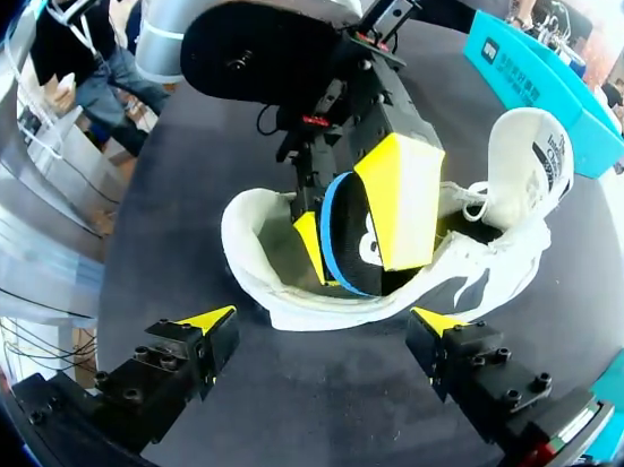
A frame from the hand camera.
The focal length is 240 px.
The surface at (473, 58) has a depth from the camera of 0.340 m.
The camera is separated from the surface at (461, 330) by 0.069 m.
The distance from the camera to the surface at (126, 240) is 0.239 m.
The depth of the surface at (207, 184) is 0.257 m.
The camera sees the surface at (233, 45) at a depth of 0.086 m.
